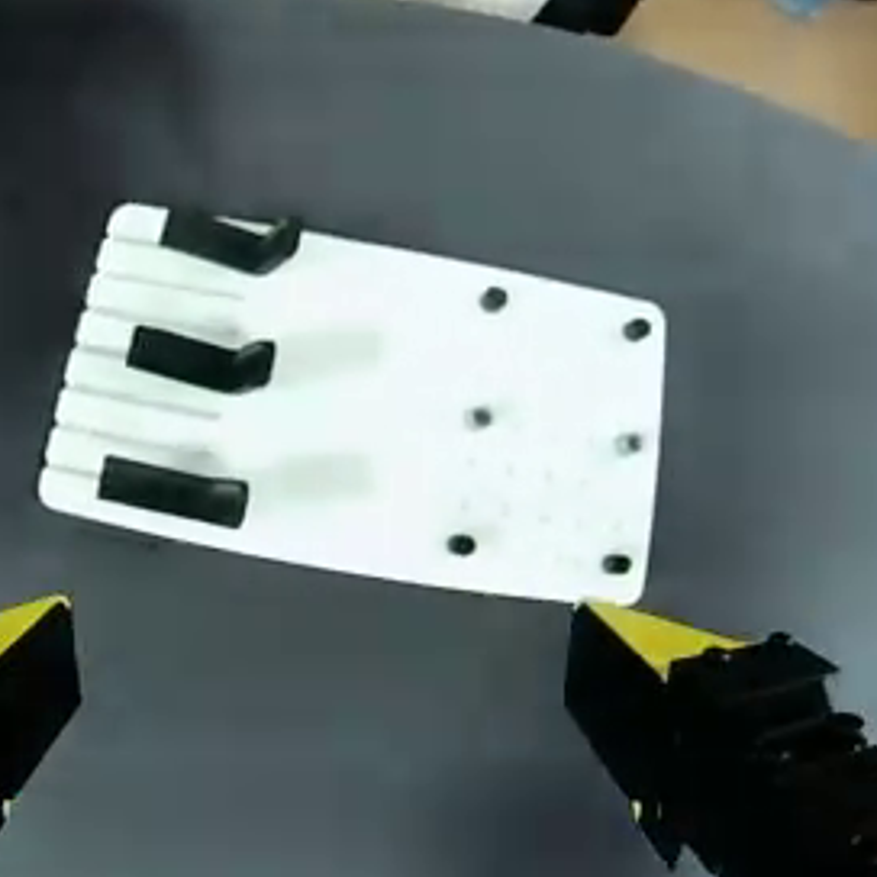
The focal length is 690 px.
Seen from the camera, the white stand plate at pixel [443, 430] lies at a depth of 321 mm.
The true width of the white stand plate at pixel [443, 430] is 159 mm.
